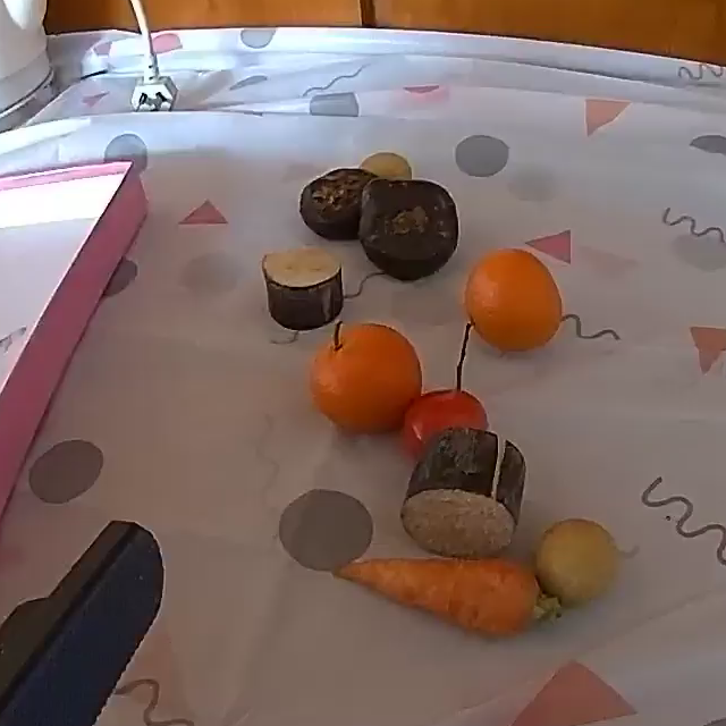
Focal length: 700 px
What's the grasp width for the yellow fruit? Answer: around 0.026 metres
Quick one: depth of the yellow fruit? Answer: around 0.191 metres
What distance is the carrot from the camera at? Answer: around 0.189 metres
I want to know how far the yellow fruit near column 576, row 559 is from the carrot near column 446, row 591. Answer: around 0.039 metres
